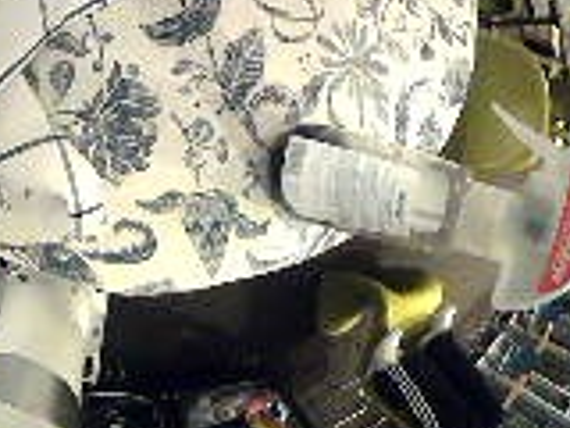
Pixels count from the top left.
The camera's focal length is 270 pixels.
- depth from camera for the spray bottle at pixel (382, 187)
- About 6.0 in
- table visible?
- Yes
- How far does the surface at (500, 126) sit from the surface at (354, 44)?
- About 26.0 in
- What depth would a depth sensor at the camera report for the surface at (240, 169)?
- About 9.7 in
